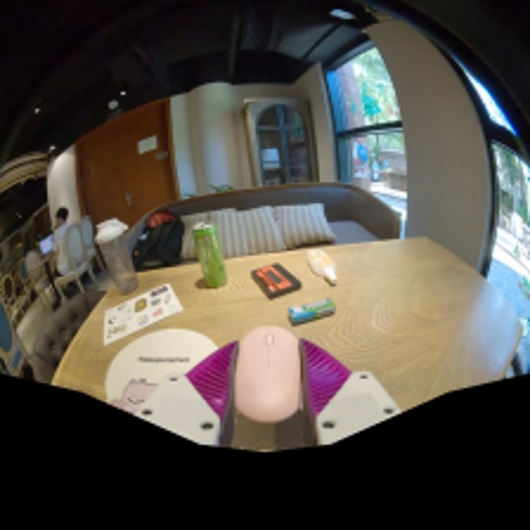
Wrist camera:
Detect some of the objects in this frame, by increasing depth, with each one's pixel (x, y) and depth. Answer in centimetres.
round white mouse pad: [154, 356], 30.0 cm
green blue battery pack: [322, 308], 35.3 cm
clear plastic cup: [110, 237], 42.3 cm
green can: [207, 240], 43.7 cm
white sticker sheet: [157, 304], 45.0 cm
black red cassette tape: [273, 280], 46.4 cm
white plastic bottle: [318, 261], 50.9 cm
striped pillow: [263, 235], 122.2 cm
black backpack: [159, 244], 123.4 cm
striped pillow: [233, 235], 123.4 cm
striped pillow: [306, 223], 125.0 cm
striped pillow: [188, 242], 130.6 cm
gray sofa: [353, 214], 140.8 cm

